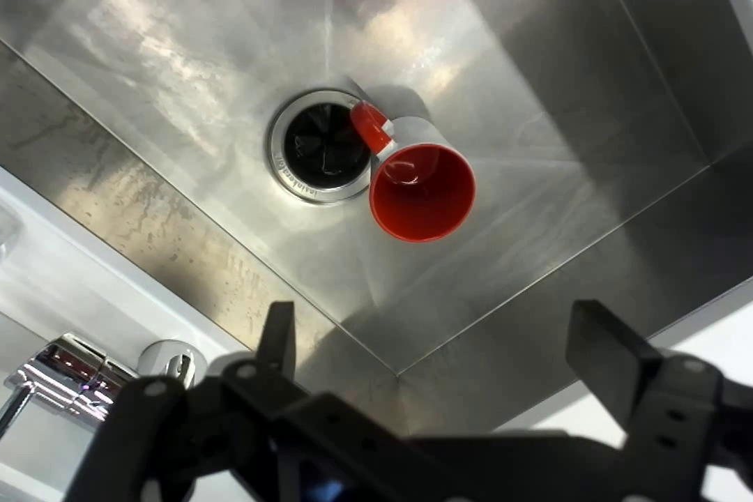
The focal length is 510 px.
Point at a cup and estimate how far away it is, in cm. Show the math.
Location: (422, 175)
Edge pixels: (405, 116), (432, 240)
Size in the image = √((432 - 405)² + (240 - 116)²) = 127 px
Physical size ≈ 12.0 cm
Distance from the camera = focal length × physical size / size in the image = 510 × 12.0 / 127 = 48.2 cm
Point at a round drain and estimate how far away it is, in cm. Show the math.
Location: (321, 155)
Edge pixels: (307, 93), (330, 202)
Size in the image = √((330 - 307)² + (202 - 93)²) = 111 px
Physical size ≈ 11.4 cm
Distance from the camera = focal length × physical size / size in the image = 510 × 11.4 / 111 = 52.4 cm
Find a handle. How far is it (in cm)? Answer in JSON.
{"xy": [373, 124], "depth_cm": 40.9}
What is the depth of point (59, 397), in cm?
31.8
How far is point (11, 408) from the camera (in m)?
0.297
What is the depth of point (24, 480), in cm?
32.9
